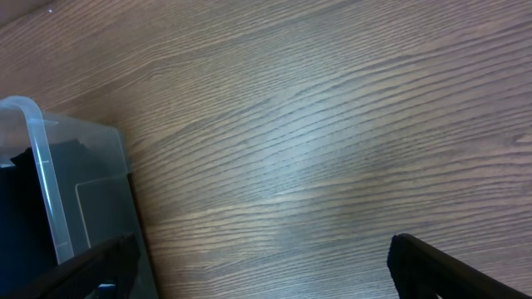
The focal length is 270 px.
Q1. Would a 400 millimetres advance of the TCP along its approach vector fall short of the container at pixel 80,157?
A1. no

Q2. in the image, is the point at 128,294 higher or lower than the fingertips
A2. The point at 128,294 is lower in the image.

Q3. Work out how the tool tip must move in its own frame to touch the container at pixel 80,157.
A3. It's 21.0 centimetres left, 6.4 centimetres down and 19.9 centimetres forward in the gripper's frame.

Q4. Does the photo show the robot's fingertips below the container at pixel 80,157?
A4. Yes.

